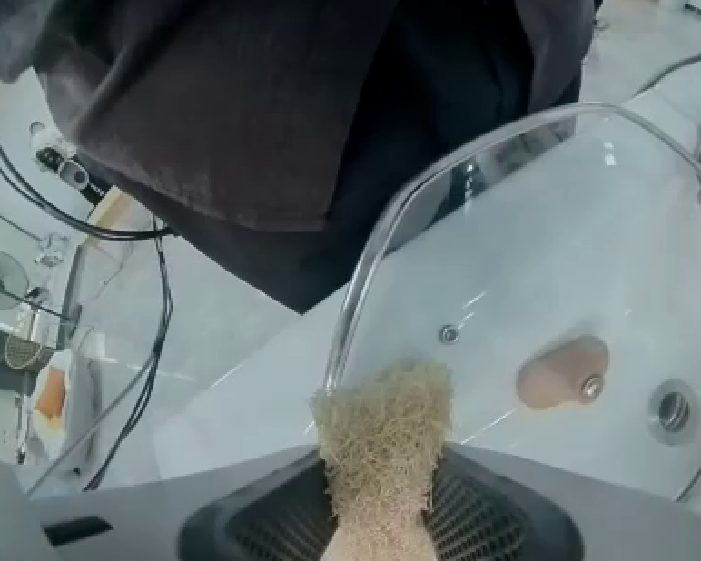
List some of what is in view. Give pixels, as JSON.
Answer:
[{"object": "tan scrubber", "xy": [385, 458]}]

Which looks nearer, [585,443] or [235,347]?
[585,443]

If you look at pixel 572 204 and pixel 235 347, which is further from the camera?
pixel 235 347

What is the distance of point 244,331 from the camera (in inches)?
44.82

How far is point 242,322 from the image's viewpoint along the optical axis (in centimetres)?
114.5

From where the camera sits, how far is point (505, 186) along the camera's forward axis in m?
0.14

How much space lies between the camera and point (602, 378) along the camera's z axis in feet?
0.40

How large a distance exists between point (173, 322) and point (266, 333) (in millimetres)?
518

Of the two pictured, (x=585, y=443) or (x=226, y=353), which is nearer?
(x=585, y=443)

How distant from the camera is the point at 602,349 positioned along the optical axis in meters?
0.14

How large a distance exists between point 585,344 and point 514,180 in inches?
4.69

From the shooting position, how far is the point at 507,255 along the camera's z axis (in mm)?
144

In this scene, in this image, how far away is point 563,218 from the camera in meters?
0.14

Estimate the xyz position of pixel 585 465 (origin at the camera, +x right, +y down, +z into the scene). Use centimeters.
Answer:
(18.5, 14.6, 14.3)

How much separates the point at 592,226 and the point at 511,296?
3.03 inches

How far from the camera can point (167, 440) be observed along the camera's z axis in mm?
168

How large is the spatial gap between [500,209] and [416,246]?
5.6 centimetres

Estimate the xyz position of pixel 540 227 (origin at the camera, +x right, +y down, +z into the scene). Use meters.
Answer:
(0.113, -0.034, 0.142)
